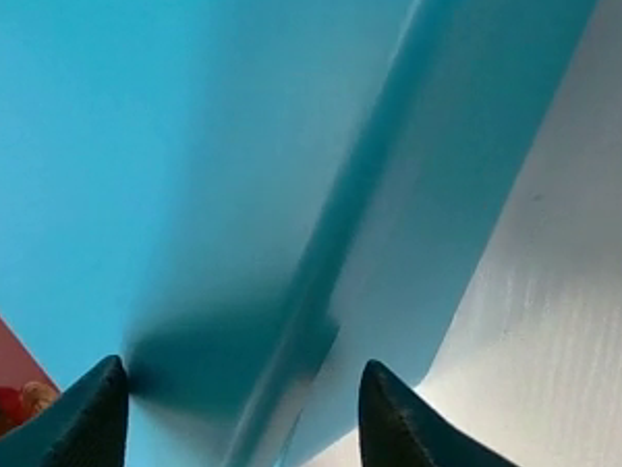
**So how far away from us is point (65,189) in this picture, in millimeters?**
143 mm

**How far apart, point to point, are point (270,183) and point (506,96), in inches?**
1.6 in

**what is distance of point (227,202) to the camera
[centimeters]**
11.7 cm

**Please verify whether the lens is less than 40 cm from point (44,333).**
Yes

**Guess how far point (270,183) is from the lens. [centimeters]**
11.1 cm

